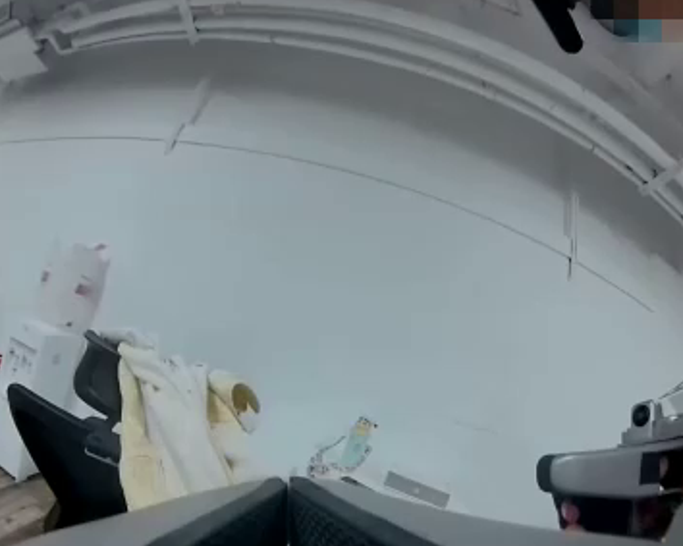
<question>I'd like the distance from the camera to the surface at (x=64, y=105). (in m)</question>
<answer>Estimated at 1.794 m.</answer>
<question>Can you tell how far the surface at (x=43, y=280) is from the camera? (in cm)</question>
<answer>Approximately 103.1 cm.</answer>
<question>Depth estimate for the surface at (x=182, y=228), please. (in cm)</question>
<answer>About 145.7 cm.</answer>
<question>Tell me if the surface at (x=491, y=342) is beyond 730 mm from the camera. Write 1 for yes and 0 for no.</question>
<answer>1</answer>
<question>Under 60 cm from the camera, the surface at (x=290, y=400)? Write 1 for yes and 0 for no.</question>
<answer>0</answer>
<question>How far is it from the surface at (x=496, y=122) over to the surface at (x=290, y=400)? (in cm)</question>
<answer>Best guess: 220.1 cm.</answer>
